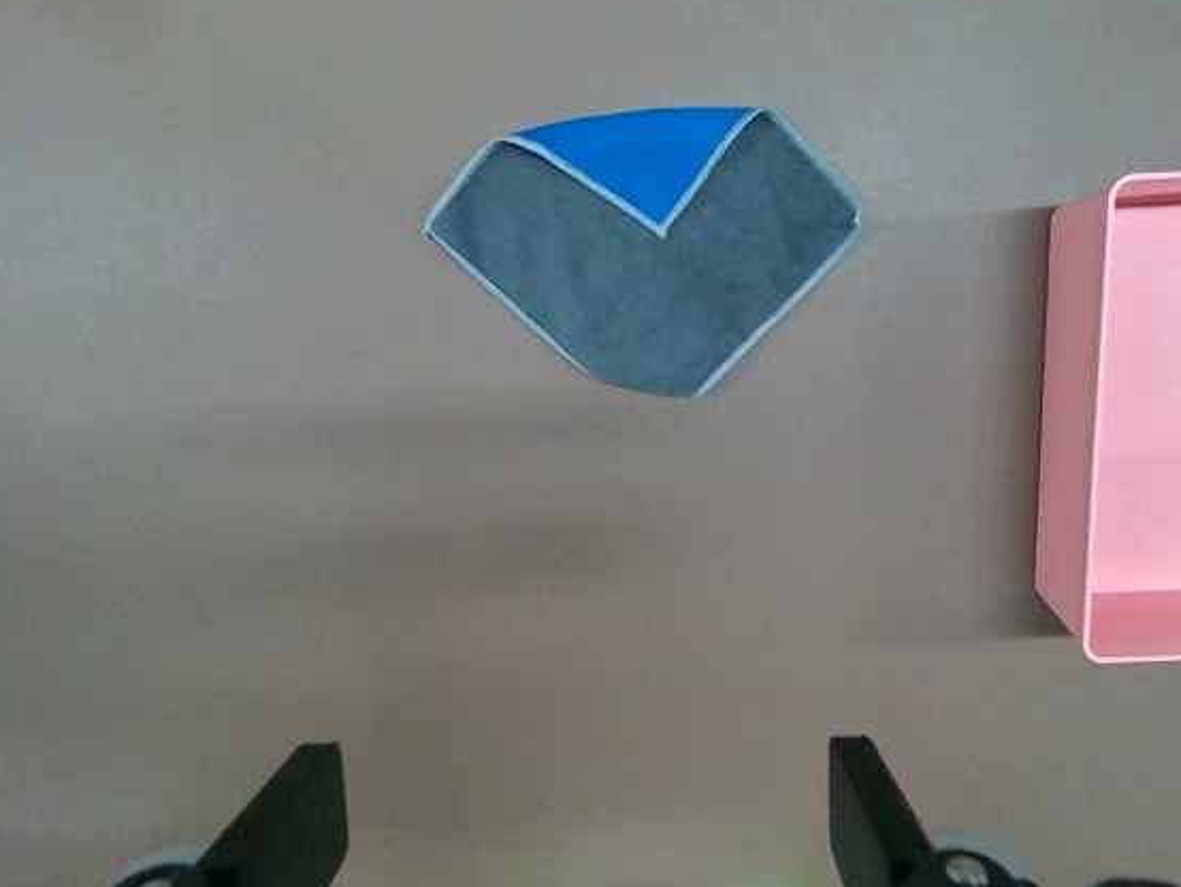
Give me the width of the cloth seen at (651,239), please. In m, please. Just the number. 0.220
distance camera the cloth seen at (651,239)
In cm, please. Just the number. 61.1
